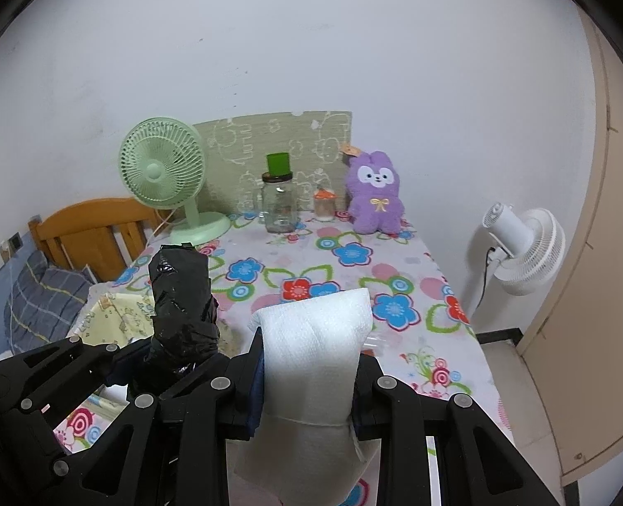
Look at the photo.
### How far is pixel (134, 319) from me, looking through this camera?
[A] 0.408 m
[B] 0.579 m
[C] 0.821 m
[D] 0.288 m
D

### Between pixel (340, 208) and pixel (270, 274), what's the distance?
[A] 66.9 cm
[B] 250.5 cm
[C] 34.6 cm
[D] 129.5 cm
C

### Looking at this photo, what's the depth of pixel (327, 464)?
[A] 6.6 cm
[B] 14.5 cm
A

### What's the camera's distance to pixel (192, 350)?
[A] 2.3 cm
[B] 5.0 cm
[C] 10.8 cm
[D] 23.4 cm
C

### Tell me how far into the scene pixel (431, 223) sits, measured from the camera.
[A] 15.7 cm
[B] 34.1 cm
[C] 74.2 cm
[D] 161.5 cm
C

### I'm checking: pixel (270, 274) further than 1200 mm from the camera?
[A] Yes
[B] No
B

